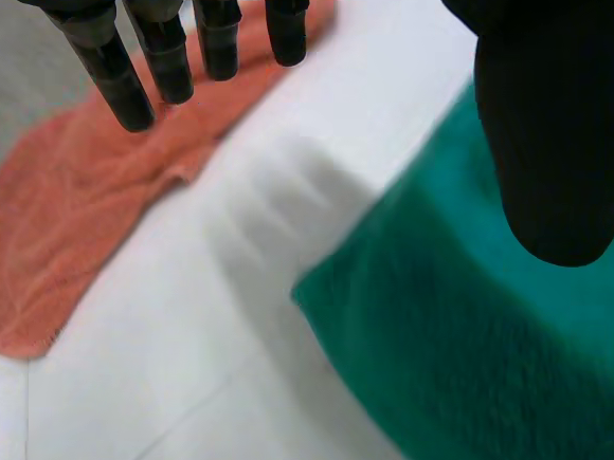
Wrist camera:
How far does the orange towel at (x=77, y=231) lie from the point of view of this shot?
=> 11.7 in
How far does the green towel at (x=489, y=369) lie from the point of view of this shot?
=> 5.7 in
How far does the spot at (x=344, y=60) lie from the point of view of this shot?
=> 11.7 in
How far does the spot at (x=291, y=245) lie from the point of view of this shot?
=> 8.8 in
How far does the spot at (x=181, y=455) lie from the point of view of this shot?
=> 7.4 in
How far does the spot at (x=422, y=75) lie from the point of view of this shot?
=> 9.7 in
